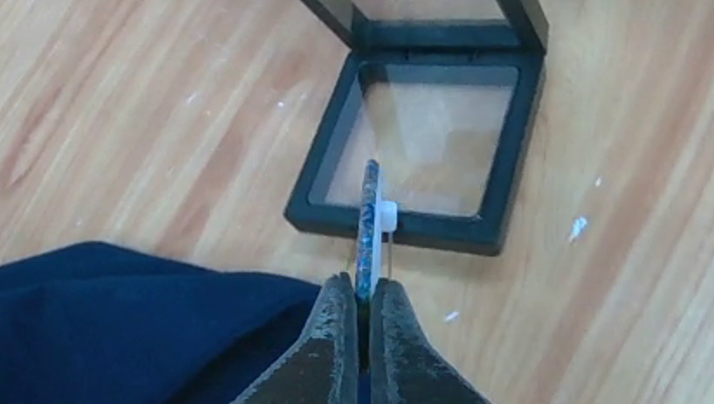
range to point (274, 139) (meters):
0.277
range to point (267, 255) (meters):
0.257
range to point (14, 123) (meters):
0.327
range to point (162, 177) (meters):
0.287
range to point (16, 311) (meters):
0.234
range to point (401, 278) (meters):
0.237
